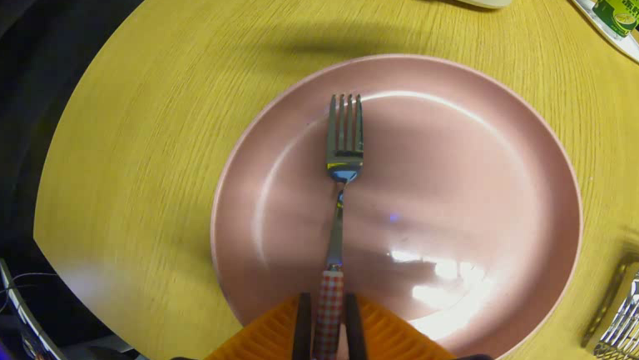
Prompt: Does pixel (289,172) sit beyond the 100 mm mark from the camera?
A: Yes
B: No
Response: A: Yes

Prompt: Depth estimate for the pink plate at pixel (481,158), please.
A: 139 mm
B: 67 mm
C: 32 mm
Response: A: 139 mm

Prompt: Give me the direct distance from the pink plate at pixel (481,158) to the fork at pixel (343,158).
A: 114 mm
B: 81 mm
Response: B: 81 mm

Prompt: Pixel (291,309) is how far from the camera?
A: 116 mm
B: 163 mm
C: 229 mm
Response: A: 116 mm

Prompt: I'd like the distance from the camera to the table at pixel (165,134).
A: 188 mm
B: 281 mm
Response: A: 188 mm

